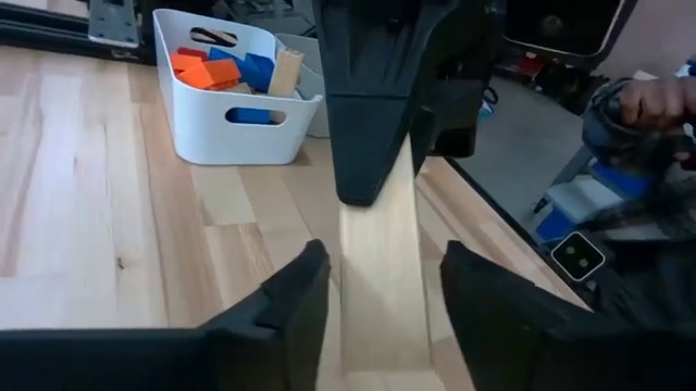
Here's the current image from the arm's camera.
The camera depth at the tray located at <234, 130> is thirteen inches.
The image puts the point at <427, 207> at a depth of sixteen inches.
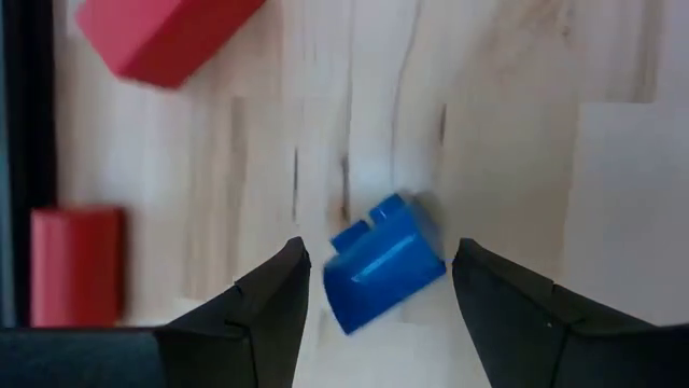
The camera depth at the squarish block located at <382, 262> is four inches.
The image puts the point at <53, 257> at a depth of five inches.
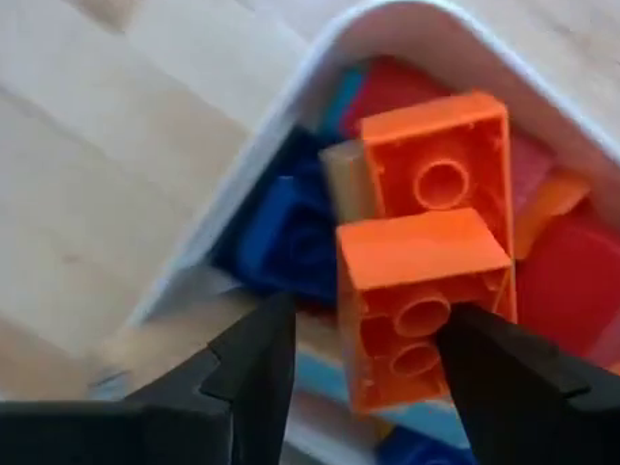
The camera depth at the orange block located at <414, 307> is four inches.
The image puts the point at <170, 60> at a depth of seven inches.
